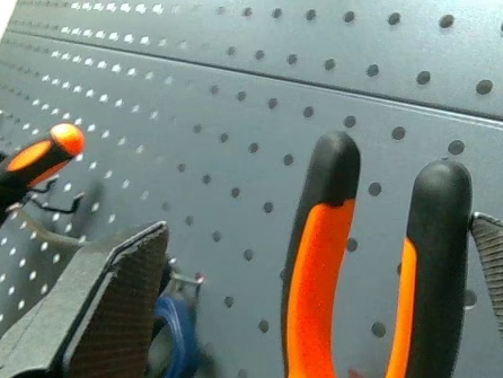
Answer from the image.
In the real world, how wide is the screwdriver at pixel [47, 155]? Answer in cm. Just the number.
2.3
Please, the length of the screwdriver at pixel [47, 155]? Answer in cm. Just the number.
5.8
